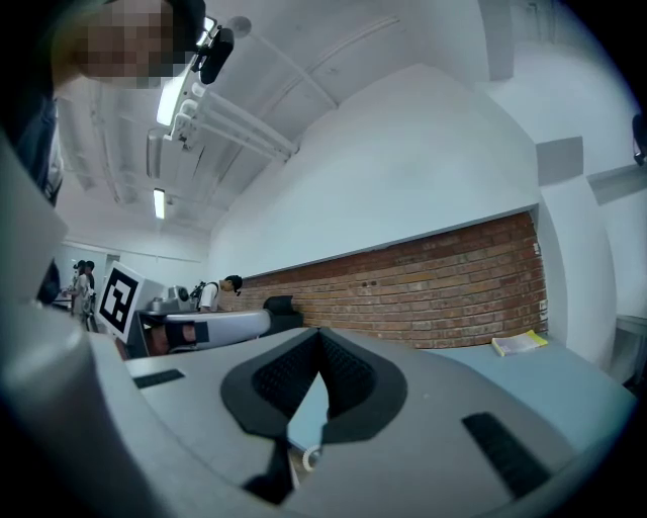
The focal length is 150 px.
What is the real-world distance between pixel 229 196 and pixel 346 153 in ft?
9.07

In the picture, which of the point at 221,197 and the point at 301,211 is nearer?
the point at 301,211

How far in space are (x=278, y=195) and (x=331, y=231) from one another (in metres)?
0.99

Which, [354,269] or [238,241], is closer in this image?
[354,269]

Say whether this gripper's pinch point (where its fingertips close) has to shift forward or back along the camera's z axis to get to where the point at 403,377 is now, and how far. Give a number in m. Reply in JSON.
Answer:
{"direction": "back", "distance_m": 0.060}

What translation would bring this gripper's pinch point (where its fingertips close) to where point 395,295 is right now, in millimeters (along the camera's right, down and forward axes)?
(473, 204, 799)

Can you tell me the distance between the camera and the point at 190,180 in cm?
218.1

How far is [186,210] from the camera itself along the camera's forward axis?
3.03m

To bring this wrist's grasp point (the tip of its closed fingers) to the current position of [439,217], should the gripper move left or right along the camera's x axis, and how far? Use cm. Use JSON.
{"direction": "right", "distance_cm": 62.4}

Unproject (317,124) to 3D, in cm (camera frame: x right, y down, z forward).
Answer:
(-5.7, -153.1, 146.5)

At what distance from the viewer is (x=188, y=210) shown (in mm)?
3056

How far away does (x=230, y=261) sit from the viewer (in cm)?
252.3

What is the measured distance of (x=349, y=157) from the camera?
3.649 feet

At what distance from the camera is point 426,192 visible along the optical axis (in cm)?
73.3

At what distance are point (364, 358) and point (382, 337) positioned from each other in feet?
3.45

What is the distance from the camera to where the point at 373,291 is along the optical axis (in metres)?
1.00

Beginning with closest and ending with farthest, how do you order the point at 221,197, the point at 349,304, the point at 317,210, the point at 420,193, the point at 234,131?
the point at 420,193 < the point at 349,304 < the point at 317,210 < the point at 234,131 < the point at 221,197

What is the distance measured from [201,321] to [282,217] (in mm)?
1596

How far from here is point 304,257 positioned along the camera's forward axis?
4.220 feet

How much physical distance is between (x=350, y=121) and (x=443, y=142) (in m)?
0.89

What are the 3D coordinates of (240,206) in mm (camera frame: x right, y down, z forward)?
(-1567, -926, 2618)

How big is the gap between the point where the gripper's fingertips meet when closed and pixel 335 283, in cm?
112.6

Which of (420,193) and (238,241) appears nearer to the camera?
(420,193)

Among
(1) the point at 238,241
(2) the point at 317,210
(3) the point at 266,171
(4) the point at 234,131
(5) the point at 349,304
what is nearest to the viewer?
(5) the point at 349,304

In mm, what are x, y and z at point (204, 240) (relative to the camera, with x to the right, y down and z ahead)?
(-3659, -479, 4034)

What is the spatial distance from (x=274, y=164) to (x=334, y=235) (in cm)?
164.0

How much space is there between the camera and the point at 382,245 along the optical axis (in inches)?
35.60
